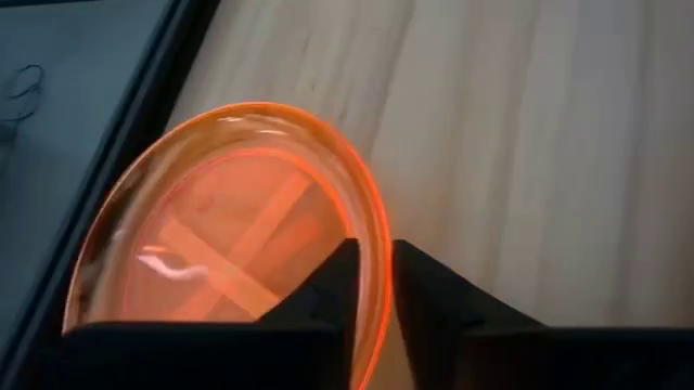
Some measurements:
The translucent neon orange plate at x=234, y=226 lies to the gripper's left.
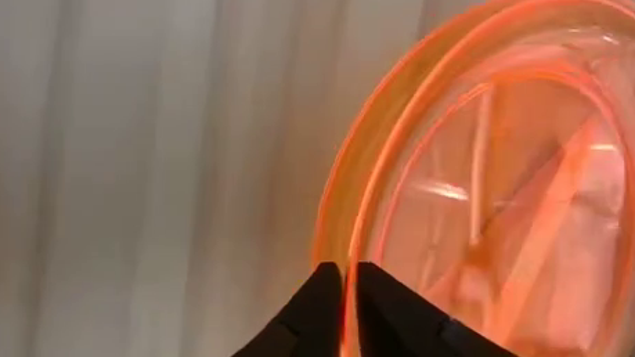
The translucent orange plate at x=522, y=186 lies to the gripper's right.
